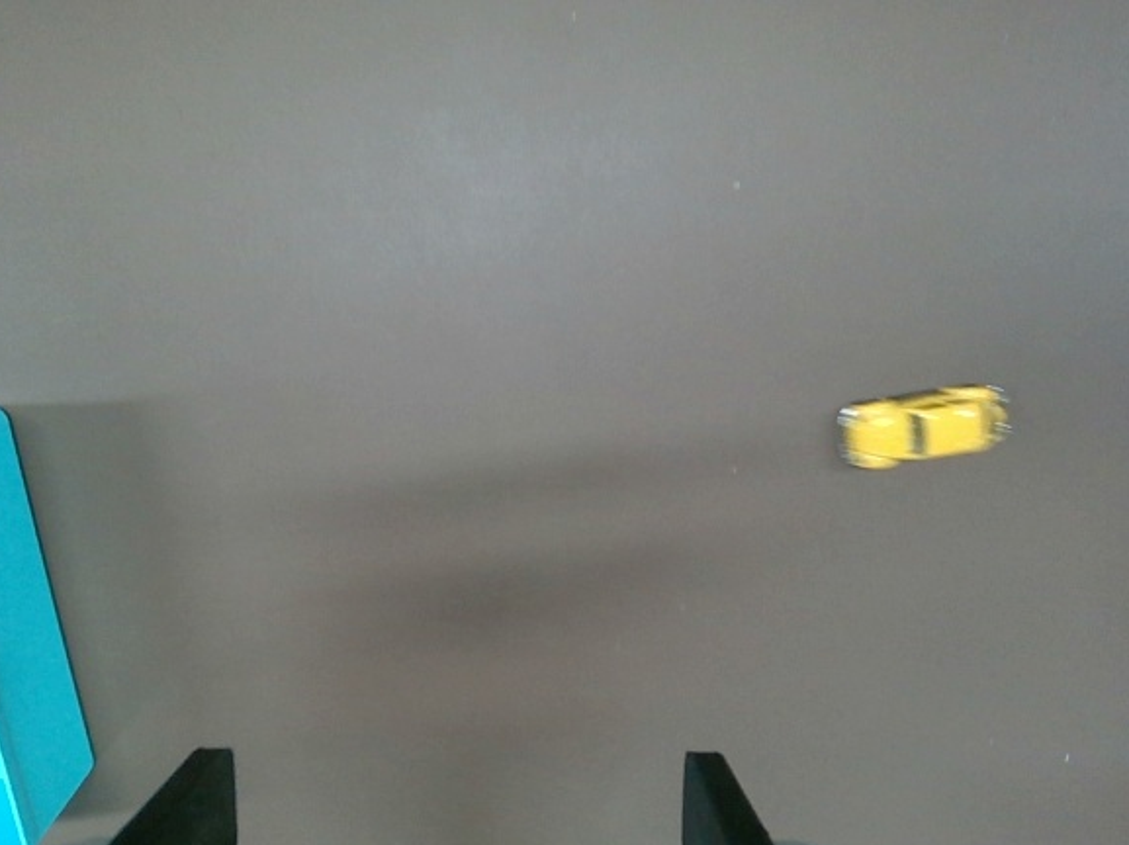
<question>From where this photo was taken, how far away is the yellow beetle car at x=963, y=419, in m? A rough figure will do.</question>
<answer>0.53 m</answer>
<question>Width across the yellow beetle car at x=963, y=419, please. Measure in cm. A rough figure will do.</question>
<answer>5 cm</answer>
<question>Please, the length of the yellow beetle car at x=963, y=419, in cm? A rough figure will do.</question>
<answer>12 cm</answer>
